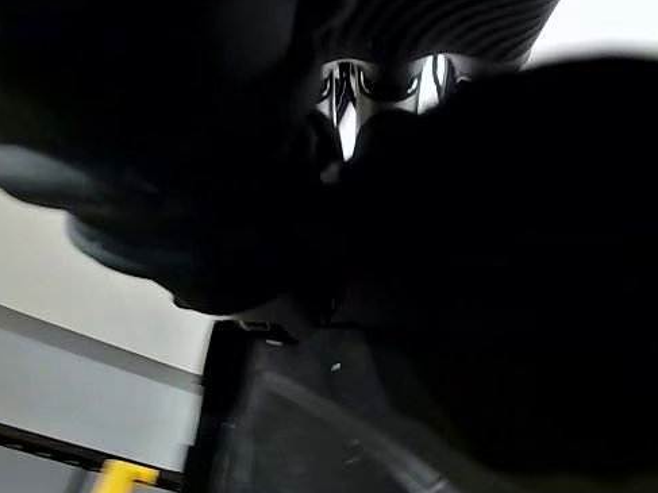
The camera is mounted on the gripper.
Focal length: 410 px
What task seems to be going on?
The task can't be made out, because dark shapes block most of the view.
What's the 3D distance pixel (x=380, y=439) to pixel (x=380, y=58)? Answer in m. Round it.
about 0.06 m
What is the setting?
Unclear, a dim close-up indoors
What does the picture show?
A dark, blurry close-up of large black shapes, with pale surfaces at the left, a bit of yellow at the bottom left and bright gaps at the top.
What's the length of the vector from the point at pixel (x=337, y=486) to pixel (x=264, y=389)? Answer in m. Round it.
about 0.02 m
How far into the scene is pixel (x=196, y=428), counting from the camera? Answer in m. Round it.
about 0.08 m
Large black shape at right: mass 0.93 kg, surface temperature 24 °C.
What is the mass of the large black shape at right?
0.93 kg
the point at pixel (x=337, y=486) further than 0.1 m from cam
no
